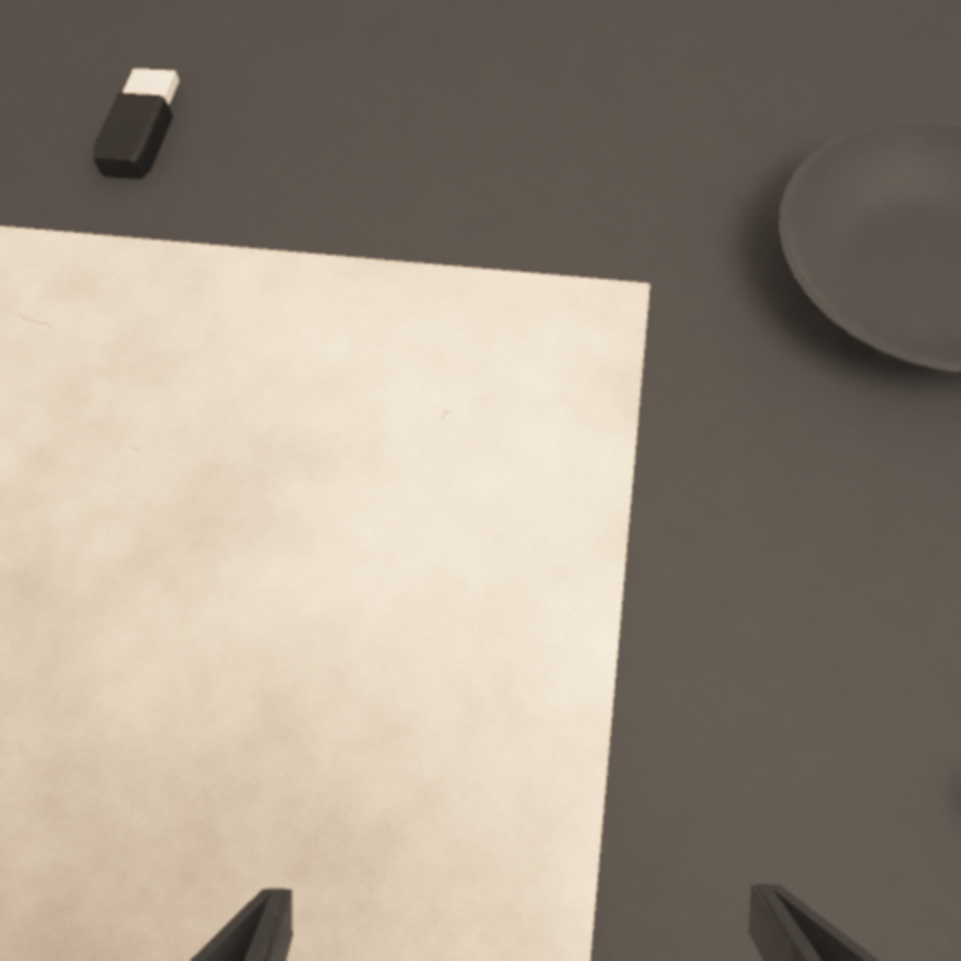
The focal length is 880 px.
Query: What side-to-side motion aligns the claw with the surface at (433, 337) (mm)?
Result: 17 millimeters to the left
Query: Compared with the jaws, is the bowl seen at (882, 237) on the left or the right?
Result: right
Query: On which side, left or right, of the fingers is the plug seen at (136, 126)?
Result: left
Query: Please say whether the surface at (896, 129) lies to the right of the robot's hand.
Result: yes
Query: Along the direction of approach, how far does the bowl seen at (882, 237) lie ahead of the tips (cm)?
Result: 21.8 centimeters
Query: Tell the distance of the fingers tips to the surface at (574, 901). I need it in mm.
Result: 123 millimeters
